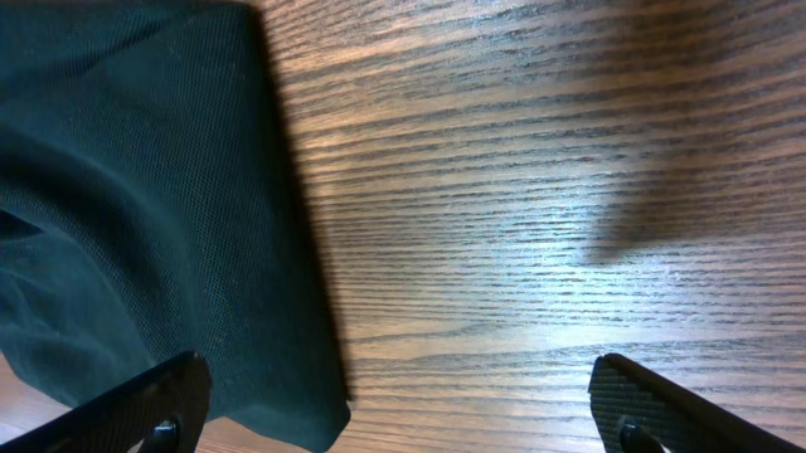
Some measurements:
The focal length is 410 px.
Is the gap between the fingertips and the black fabric near (158, 266) smaller than 3 inches? (yes/no)
Answer:
No.
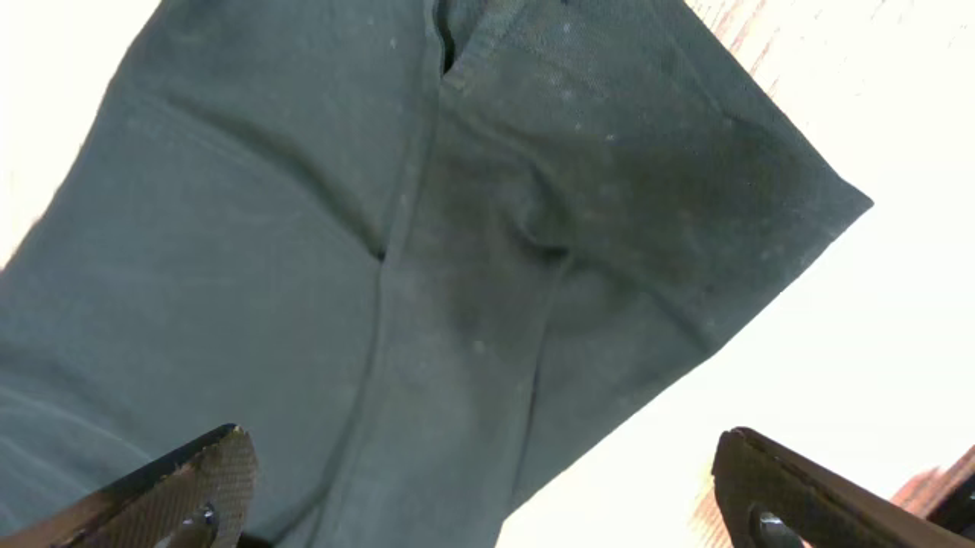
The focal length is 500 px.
Is the gap between the fingertips and the black fabric near (393, 261) smaller than 9 inches? (yes/no)
Answer:
Yes.
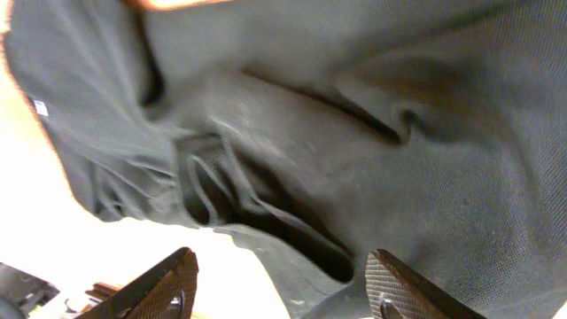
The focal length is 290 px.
Is the gap between the fingertips and the black fabric near (331, 128) smaller than 1.4 inches? (yes/no)
Answer:
No.
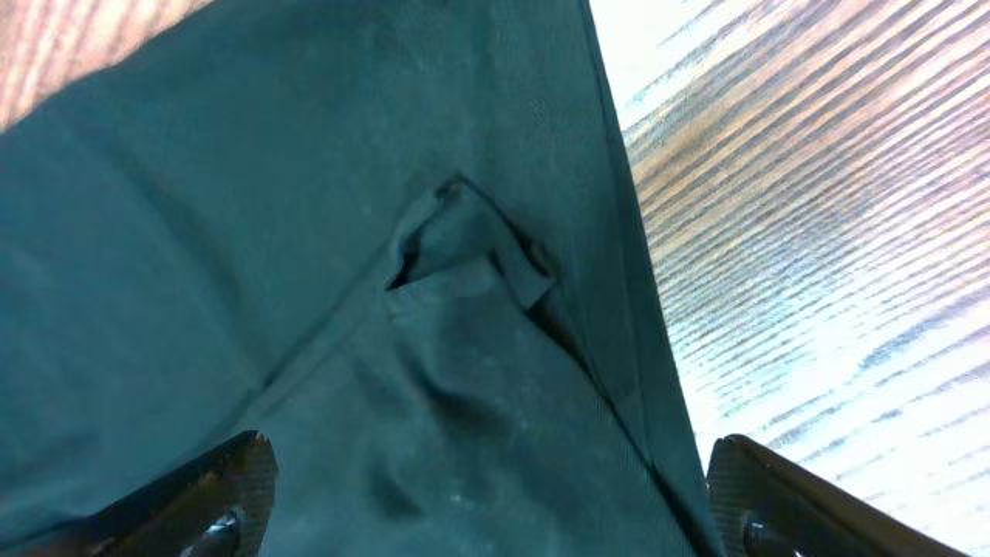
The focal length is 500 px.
Is the gap between the fingertips and the black fabric near (256, 285) smaller than 2 inches? (yes/no)
Answer:
No.
